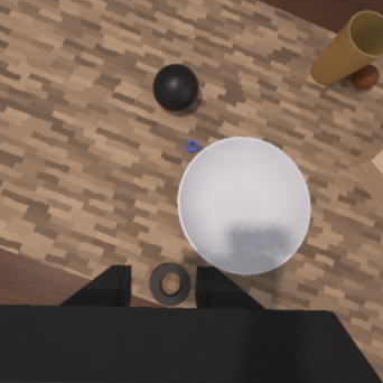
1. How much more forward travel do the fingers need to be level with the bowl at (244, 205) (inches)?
12.5 inches from the fingertips.
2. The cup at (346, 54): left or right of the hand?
From what I can see, right.
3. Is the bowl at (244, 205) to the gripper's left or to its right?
Right!
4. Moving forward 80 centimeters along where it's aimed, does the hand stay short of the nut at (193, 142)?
no
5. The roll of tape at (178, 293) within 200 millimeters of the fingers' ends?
no
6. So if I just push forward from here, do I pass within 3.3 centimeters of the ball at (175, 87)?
no
